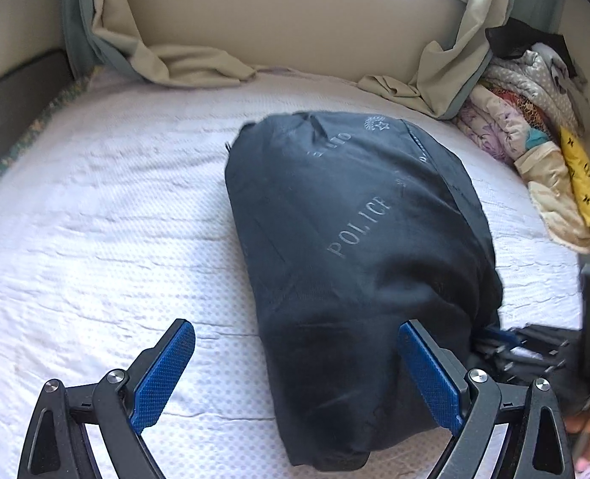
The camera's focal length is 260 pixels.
The spot at (112,104) closer than the spot at (292,33)?
(A) Yes
(B) No
=> (A)
The spot at (171,449) closer than the spot at (125,374)?
(A) No
(B) Yes
=> (A)
The spot at (301,381) closer than the spot at (119,286)?
(A) No
(B) Yes
=> (B)
If I'm looking through this camera, how far away is the spot at (209,66)?
(A) 58.9 cm
(B) 22.0 cm
(C) 96.3 cm
(D) 36.0 cm
=> (A)
Tell me the distance between the spot at (112,104) and the spot at (292,33).
(A) 58.6 cm
(B) 112.4 cm
=> (A)
